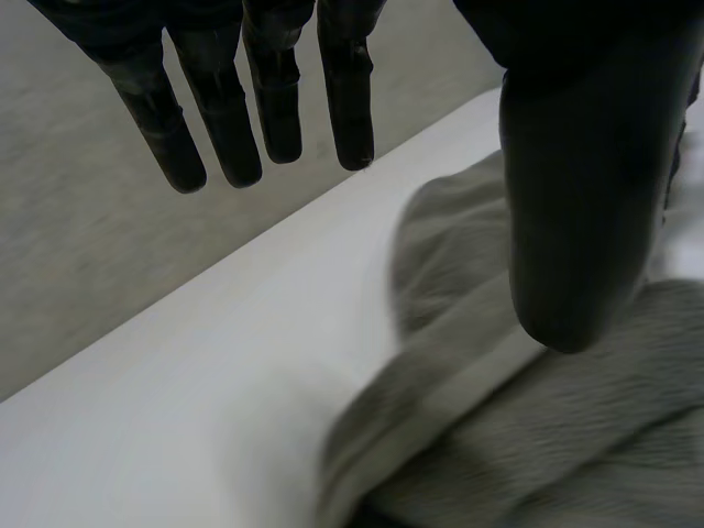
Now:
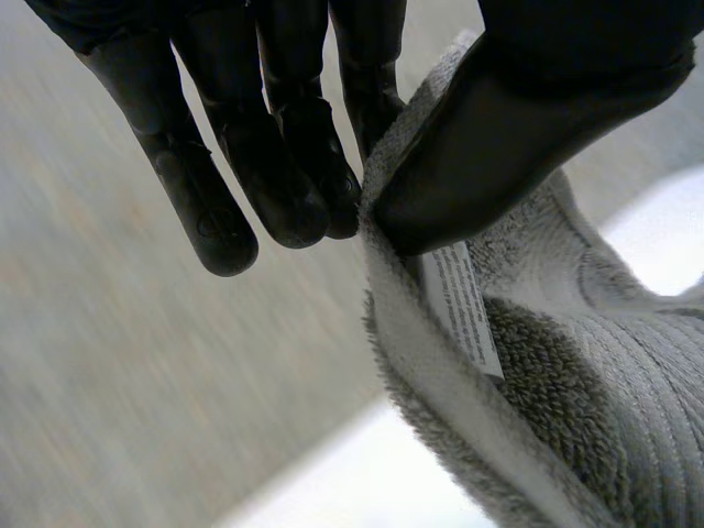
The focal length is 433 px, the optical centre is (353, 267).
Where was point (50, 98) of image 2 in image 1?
out of view
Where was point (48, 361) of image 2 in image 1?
out of view
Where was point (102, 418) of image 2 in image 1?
out of view
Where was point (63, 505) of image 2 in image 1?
out of view
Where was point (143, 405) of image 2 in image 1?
out of view
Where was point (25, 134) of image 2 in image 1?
out of view
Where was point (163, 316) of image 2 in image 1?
out of view
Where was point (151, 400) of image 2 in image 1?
out of view
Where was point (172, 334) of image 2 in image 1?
out of view
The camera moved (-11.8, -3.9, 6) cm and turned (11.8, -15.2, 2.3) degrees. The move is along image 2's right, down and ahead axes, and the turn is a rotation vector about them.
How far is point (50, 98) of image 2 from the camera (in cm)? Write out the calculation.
In image 1: out of view, so can't triangulate
Estimated depth ≈ 51.4 cm
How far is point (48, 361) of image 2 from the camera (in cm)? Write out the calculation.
In image 1: out of view, so can't triangulate
Estimated depth ≈ 51.2 cm
